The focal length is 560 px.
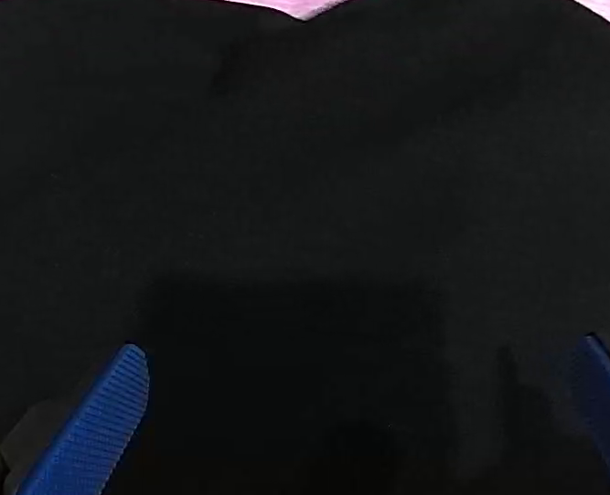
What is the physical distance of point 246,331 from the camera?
0.17m

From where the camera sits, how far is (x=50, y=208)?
0.19 metres

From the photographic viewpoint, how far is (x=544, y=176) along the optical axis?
0.586ft

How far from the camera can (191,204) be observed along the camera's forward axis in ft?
0.61

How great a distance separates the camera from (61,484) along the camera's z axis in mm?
81

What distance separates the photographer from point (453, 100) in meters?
0.19

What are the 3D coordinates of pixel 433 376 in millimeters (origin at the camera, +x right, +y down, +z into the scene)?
(36, 38, 156)

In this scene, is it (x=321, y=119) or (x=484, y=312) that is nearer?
(x=484, y=312)

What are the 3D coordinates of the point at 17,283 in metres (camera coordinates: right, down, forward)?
(-0.100, 0.015, 0.178)

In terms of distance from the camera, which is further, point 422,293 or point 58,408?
point 422,293

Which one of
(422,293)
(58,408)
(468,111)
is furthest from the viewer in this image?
(468,111)

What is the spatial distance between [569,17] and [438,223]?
4.50 inches

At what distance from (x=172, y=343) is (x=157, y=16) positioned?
5.59 inches

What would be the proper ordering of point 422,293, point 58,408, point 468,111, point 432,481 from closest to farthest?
point 58,408 < point 432,481 < point 422,293 < point 468,111

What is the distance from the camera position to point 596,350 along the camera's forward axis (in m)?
0.10

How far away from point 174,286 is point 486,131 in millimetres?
118

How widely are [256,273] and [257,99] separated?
0.07 meters

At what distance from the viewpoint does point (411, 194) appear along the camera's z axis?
18.1 cm

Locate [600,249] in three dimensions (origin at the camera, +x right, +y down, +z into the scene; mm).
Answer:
(97, 3, 168)

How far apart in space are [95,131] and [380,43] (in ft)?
0.38

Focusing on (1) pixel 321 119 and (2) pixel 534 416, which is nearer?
(2) pixel 534 416

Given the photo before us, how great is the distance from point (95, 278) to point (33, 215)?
3.9 centimetres

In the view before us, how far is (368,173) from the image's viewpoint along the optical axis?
0.19m
